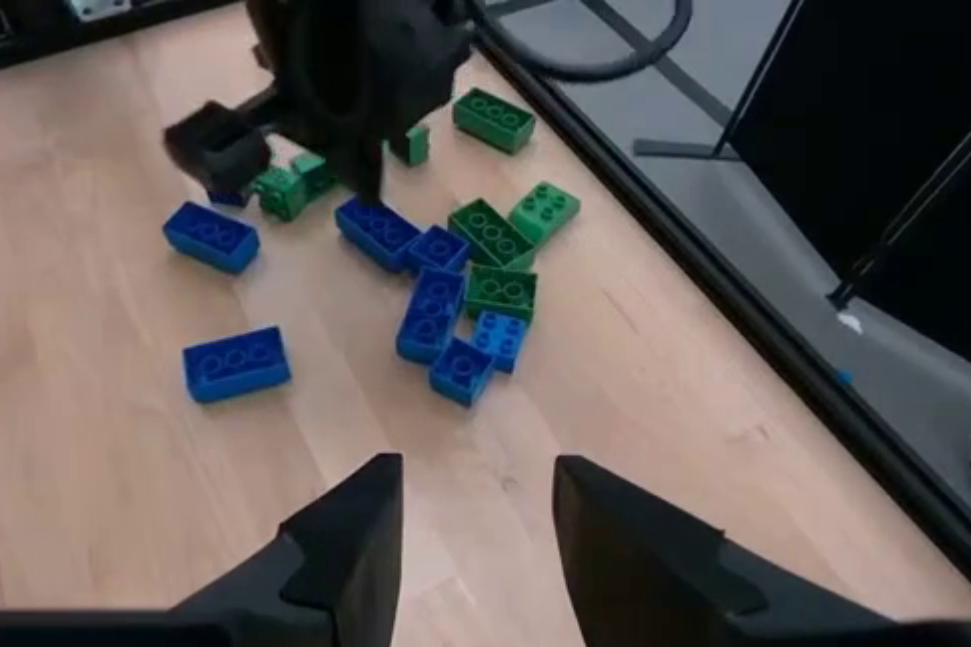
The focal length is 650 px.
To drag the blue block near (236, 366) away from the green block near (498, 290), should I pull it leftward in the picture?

Yes.

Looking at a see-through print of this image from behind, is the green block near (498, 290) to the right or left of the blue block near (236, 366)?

Left.

